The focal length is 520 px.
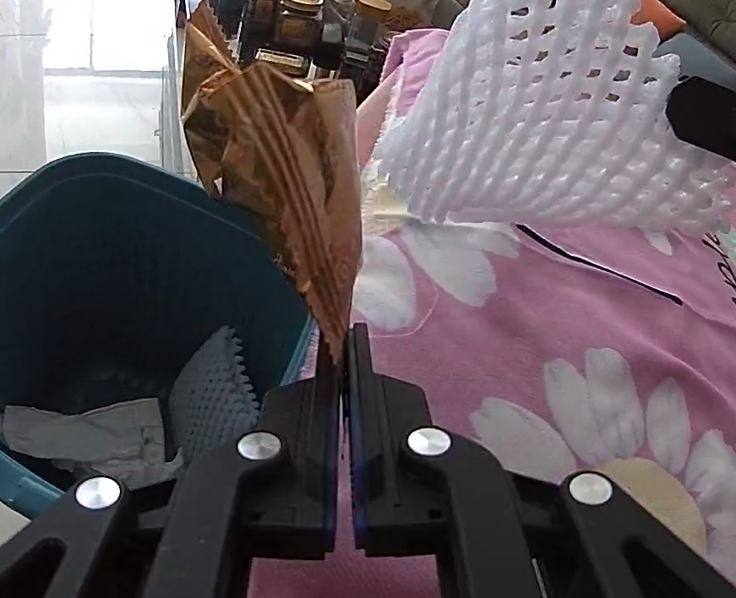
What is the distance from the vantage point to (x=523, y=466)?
179mm

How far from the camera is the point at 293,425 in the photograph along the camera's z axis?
89 millimetres

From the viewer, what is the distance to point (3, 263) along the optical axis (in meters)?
0.232

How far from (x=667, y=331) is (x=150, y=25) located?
2010 millimetres

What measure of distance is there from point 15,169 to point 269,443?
1.344 metres

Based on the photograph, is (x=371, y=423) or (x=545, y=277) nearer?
(x=371, y=423)

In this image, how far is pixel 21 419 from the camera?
28.6 centimetres

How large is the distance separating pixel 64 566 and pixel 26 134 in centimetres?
147.3

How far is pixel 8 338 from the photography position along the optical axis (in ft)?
0.840

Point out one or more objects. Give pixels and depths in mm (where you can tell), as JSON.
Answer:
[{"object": "pink flowered cloth", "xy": [586, 339], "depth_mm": 230}, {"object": "net", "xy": [553, 94]}, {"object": "crinkled gold-brown foil wrapper", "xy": [274, 153]}, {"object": "green sofa", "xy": [713, 1], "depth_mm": 1408}]

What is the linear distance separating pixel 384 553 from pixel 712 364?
0.265 meters

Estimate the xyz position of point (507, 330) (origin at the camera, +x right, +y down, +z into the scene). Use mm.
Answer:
(59, 15, 218)

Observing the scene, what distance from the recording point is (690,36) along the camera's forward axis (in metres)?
1.401

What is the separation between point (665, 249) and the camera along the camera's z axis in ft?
1.022

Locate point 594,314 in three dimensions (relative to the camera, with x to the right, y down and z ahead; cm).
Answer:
(11.2, 1.1, 24.1)

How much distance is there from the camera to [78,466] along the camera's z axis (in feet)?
0.966

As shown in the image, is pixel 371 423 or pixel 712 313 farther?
pixel 712 313

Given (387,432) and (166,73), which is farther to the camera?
(166,73)
